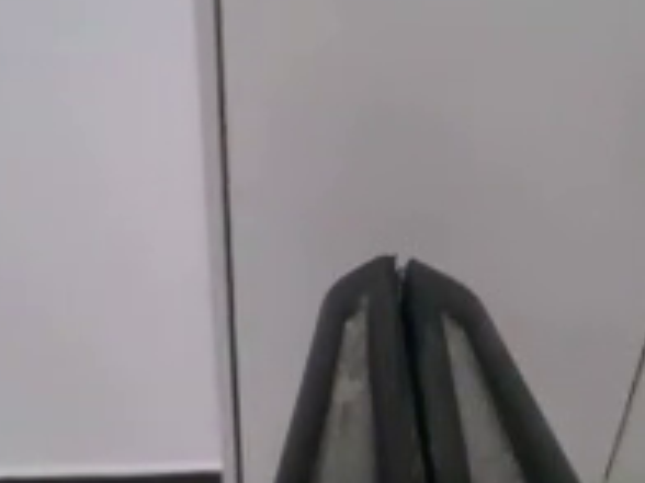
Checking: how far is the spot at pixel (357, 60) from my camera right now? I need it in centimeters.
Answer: About 52.3 centimeters.
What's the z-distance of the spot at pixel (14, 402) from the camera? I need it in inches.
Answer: About 41.0 inches.
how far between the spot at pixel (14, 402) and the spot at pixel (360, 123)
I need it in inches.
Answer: About 24.9 inches.
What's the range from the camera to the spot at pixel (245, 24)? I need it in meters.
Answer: About 0.504 meters.
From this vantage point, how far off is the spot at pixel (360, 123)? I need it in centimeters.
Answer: About 54.3 centimeters.
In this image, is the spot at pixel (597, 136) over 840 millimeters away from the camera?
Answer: No.
